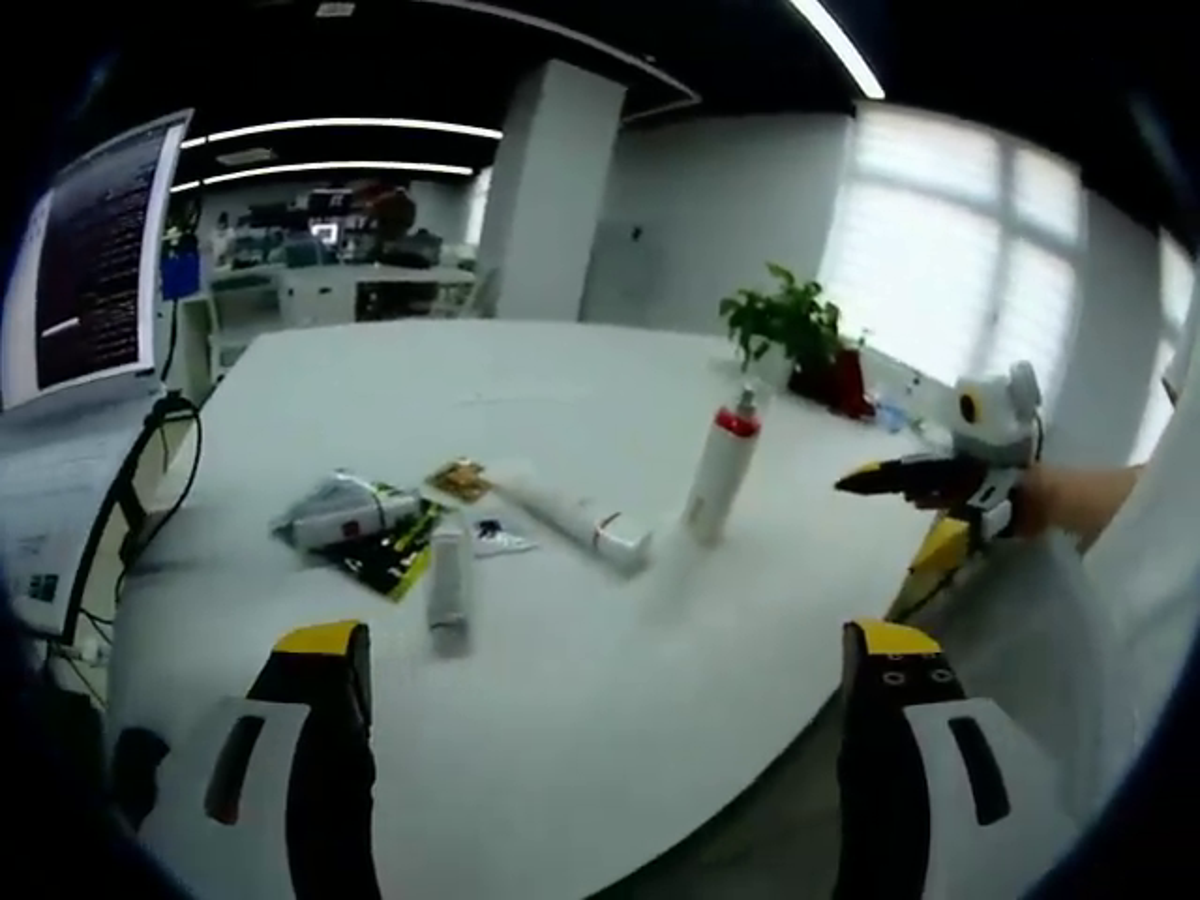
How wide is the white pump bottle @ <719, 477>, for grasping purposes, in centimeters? 4.3 centimeters
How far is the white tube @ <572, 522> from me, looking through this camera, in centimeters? 35.2 centimeters
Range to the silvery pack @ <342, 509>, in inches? 10.7 inches
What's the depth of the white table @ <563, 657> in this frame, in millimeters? 246 millimeters
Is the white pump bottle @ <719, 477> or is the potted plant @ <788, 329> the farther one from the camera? the potted plant
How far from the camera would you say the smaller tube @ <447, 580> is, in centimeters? 24.7 centimeters
